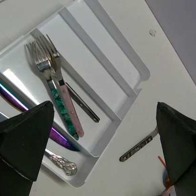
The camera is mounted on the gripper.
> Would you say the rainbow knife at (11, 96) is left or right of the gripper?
left
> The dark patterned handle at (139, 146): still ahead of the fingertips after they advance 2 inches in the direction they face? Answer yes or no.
yes
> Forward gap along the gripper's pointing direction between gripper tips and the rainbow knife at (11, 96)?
0.105 meters
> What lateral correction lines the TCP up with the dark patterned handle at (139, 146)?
right 0.078 meters
